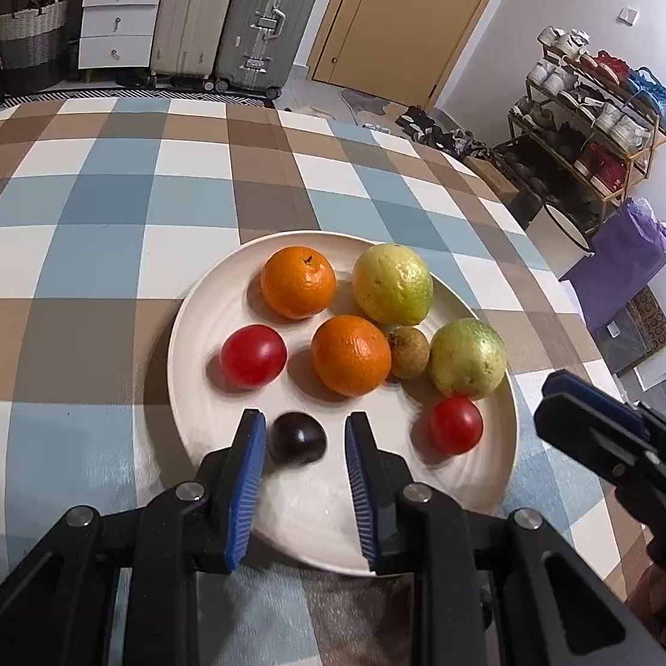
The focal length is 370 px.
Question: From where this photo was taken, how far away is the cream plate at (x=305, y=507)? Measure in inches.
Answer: 7.1

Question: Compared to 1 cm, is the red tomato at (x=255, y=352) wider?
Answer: yep

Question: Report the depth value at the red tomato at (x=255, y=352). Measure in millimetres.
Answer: 193

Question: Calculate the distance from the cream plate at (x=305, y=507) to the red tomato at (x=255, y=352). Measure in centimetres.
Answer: 8.7

